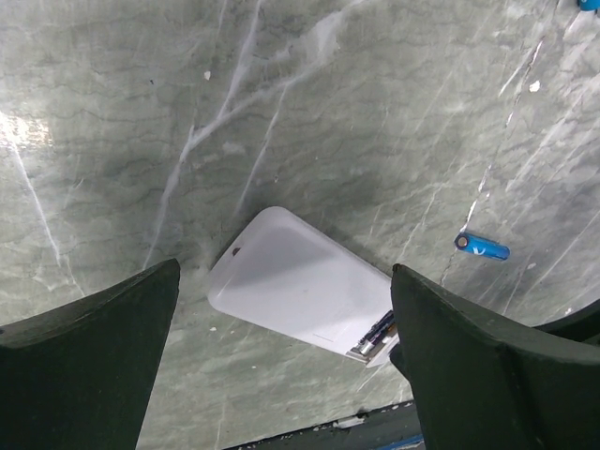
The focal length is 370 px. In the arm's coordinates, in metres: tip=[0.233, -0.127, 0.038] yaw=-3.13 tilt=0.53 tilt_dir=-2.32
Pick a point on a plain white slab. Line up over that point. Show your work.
Plain white slab: pixel (291, 281)
Spot straight below the gripper: (275, 255)
Offset right in the picture ≈ 0.008 m
Offset up in the picture ≈ -0.016 m
Picture right, in the arm's axes = (cos(yaw), sin(yaw)) = (cos(-3.13), sin(-3.13)) = (-1.000, -0.012)
Picture up, in the arm's axes = (-sin(yaw), cos(yaw)) = (0.012, -1.000)
Move = offset right * picture right + offset up * picture up = 0.008 * (-1.000, -0.012) + (-0.016) * (0.012, -1.000) = (-0.008, 0.016) m
New position = tip + move = (0.233, -0.127) + (-0.008, 0.016) = (0.225, -0.111) m
Length of the move = sqrt((-0.008)^2 + 0.016^2) = 0.018 m
Already lined up (within 0.02 m)? 0.018 < 0.02, so yes
